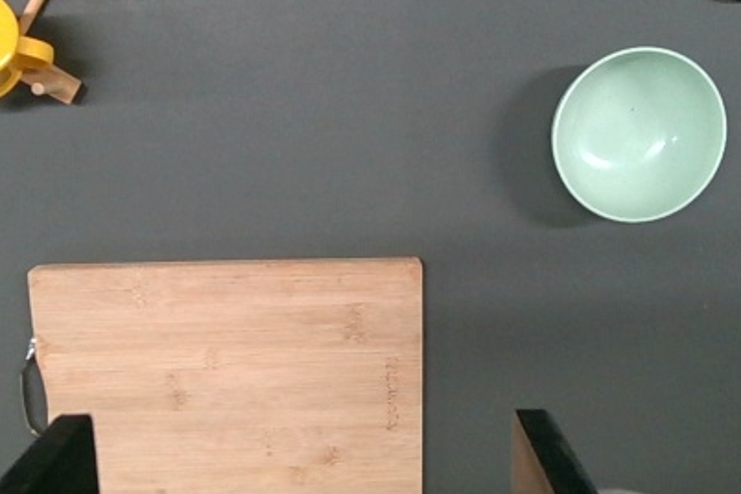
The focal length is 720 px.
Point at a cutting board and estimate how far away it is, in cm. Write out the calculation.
Location: (249, 388)
Opposite edges: (47, 395), (421, 388)
Size in pixels = √((421 − 47)² + (395 − 388)²) = 374 px
Real size ≈ 32.3 cm
Depth = focal length × real size ÷ size in pixels = 720 × 32.3 ÷ 374 = 62.2 cm
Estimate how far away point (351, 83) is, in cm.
58.5
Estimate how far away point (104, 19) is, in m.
0.571
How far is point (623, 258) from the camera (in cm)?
61.6
